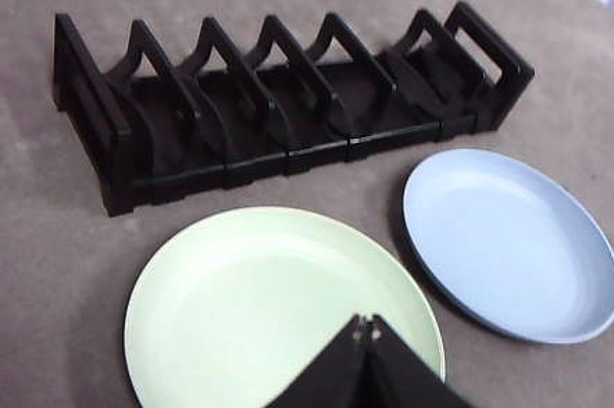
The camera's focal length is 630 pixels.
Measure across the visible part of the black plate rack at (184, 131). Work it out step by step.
Physical size ≈ 40.3 cm
Edges: (68, 115), (515, 101)
Apparent size = √((515 - 68)² + (115 - 101)²) = 447 px
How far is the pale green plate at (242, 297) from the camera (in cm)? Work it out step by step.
Physical size ≈ 19.5 cm
Edges: (126, 362), (406, 270)
Apparent size = √((406 - 126)² + (362 - 270)²) = 295 px
Distance = focal length × physical size / apparent size = 630 × 19.5 / 295 = 41.6 cm
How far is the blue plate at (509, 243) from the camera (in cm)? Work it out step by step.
Physical size ≈ 19.8 cm
Edges: (425, 161), (598, 333)
Apparent size = √((598 - 425)² + (333 - 161)²) = 244 px
Distance = focal length × physical size / apparent size = 630 × 19.8 / 244 = 51.1 cm
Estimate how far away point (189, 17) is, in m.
0.595
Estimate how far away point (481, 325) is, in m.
0.478
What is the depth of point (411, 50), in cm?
66.1
